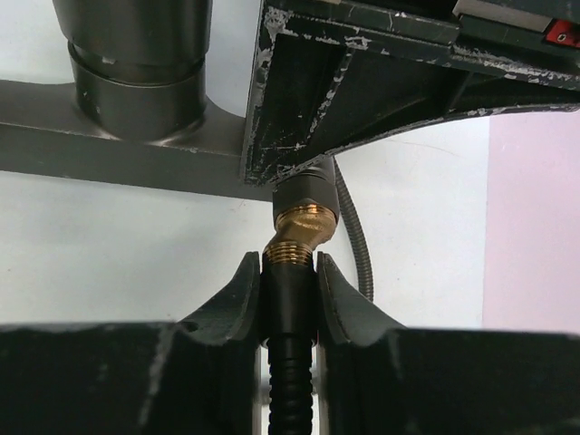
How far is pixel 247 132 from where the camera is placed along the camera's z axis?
133 mm

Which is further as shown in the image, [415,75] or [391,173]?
[391,173]

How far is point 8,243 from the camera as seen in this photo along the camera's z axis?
0.183 meters

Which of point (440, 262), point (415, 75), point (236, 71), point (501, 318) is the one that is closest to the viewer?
point (415, 75)

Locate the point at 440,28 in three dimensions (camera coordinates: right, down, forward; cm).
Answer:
(3.7, -4.8, 8.8)

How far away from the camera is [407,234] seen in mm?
411

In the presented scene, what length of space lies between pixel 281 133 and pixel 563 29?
0.293 ft

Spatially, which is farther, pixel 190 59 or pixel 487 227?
pixel 487 227

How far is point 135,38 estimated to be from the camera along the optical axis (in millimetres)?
115

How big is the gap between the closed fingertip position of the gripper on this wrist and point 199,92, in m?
0.082

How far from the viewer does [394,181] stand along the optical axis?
0.393m

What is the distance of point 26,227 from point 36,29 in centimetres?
10.6

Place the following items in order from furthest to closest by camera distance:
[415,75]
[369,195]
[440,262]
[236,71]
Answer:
[440,262] > [369,195] > [236,71] > [415,75]

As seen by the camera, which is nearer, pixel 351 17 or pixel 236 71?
pixel 351 17

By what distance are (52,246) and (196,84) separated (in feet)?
0.418

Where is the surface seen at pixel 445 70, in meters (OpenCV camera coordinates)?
(0.047, -0.047, 0.109)

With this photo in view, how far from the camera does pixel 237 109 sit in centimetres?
26.6

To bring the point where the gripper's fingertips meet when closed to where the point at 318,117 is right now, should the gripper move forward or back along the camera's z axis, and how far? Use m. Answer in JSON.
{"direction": "back", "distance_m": 0.026}

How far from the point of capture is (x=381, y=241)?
382 millimetres

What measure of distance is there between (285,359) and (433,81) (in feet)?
0.332

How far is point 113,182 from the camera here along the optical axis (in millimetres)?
177

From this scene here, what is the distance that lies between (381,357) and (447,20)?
85 millimetres

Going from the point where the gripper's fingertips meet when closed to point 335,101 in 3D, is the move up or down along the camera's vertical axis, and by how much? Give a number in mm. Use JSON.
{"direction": "up", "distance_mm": 57}

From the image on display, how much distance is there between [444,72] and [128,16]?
10.0cm

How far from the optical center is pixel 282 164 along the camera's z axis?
146 millimetres

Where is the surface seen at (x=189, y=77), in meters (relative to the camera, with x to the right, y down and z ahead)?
(-0.041, -0.057, 0.140)

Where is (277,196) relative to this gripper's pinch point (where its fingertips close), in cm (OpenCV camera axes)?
(-0.6, -2.7, 0.1)
